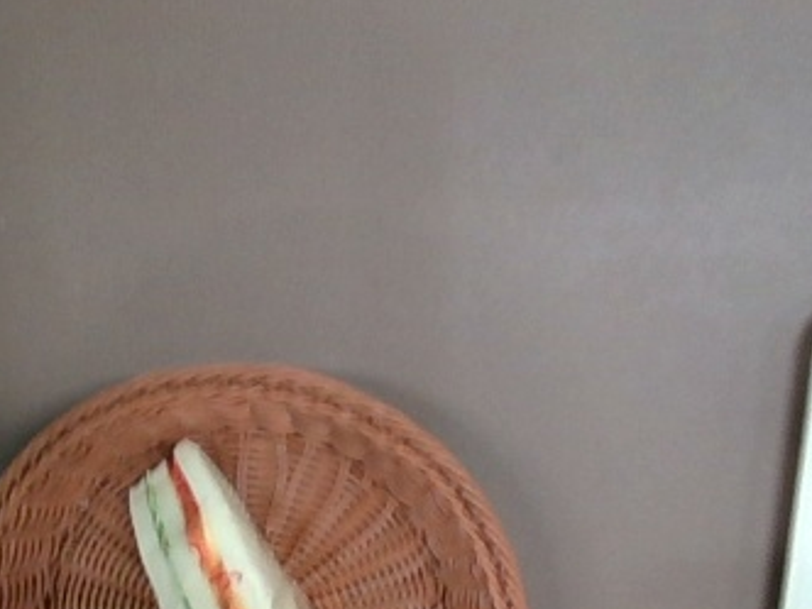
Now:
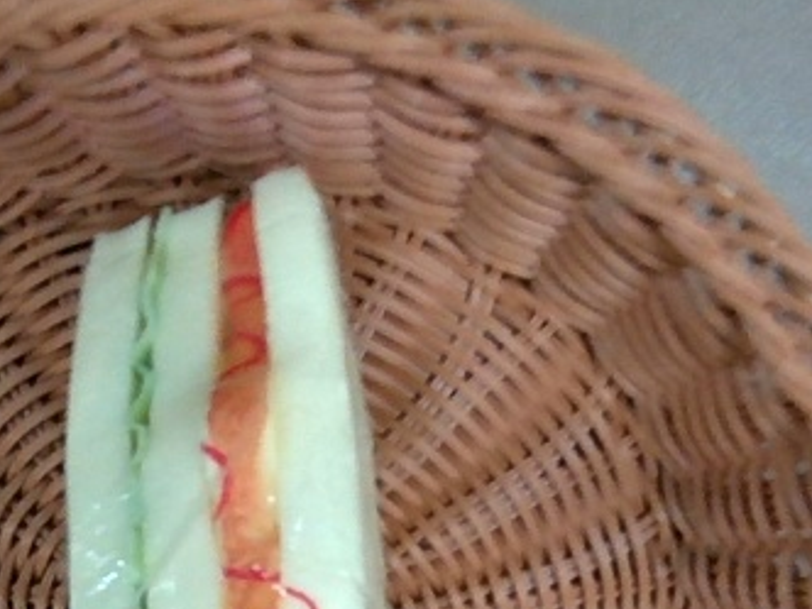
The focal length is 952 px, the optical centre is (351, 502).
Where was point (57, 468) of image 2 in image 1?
[145, 582]
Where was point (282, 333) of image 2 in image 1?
[205, 496]
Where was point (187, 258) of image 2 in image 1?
[164, 483]
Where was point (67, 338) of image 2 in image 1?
[131, 527]
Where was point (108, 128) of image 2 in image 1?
[118, 446]
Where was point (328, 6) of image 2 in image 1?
[178, 388]
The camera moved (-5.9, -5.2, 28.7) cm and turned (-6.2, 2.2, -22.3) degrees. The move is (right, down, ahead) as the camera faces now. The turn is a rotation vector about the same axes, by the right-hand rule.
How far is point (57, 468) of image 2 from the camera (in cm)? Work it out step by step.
Match in image 1: (145, 582)
Lens distortion: small
With the camera's turn undone = (145, 582) rotated by (6.2, -2.2, 22.3) degrees = (112, 390)
Disparity in y = 390 - 468 = -78 px
Pixels from centre = 390 - 502 = -112 px
Depth = (focal length · move down - pixels from centre · move ahead) / disparity = (952 · (-5.2) - (-112) · 28.7) / (-78) = (-4950.4 - (-3214.4)) / (-78) = -1736 / (-78) = 22.3 cm
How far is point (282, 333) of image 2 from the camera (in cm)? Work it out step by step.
Match in image 1: (205, 496)
Lens distortion: small
With the camera's turn undone = (205, 496) rotated by (6.2, -2.2, 22.3) degrees = (200, 332)
Disparity in x = 200 - 282 = -82 px
Pixels from centre = 200 - 351 = -151 px
Depth = (focal length · move right - pixels from centre · move ahead) / disparity = (952 · (-5.9) - (-151) · 28.7) / (-82) = (-5616.8 - (-4333.7)) / (-82) = -1283.1 / (-82) = 15.6 cm
